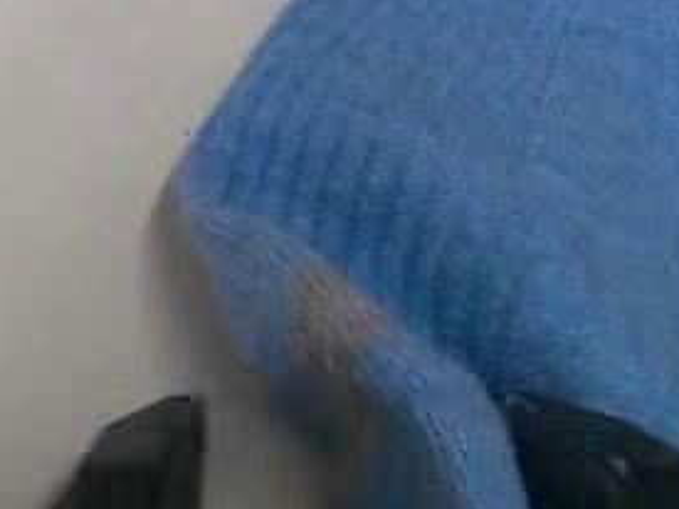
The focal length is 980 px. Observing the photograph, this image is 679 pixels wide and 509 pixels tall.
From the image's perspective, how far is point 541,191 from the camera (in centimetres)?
10.9

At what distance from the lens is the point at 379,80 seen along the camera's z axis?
10.9cm

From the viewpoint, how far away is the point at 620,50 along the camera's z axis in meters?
0.132

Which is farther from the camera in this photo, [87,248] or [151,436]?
[87,248]

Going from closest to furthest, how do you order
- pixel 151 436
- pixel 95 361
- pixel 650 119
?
pixel 151 436, pixel 95 361, pixel 650 119

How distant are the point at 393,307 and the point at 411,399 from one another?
0.021m

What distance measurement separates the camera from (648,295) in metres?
0.111

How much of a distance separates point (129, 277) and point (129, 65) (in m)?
0.028

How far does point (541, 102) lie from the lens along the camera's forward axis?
4.72 inches

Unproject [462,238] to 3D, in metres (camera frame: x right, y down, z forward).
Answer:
(0.012, -0.001, 0.098)

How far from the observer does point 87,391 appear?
0.316ft

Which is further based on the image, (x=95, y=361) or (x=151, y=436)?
(x=95, y=361)

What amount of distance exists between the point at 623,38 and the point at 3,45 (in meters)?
0.078

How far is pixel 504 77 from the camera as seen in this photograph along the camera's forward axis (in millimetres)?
120

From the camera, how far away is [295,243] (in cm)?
9.5

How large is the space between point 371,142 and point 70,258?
34mm

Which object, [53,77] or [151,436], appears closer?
[151,436]

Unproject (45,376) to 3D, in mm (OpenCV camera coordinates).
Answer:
(-30, 12, 96)

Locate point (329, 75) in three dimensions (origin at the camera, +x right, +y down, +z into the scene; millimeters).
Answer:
(-1, -19, 107)

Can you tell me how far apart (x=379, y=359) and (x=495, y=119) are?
42 mm

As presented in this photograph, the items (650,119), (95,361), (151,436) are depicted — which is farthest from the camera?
(650,119)

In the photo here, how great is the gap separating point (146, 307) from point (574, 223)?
0.154 ft

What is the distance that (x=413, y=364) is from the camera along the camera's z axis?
0.266 feet
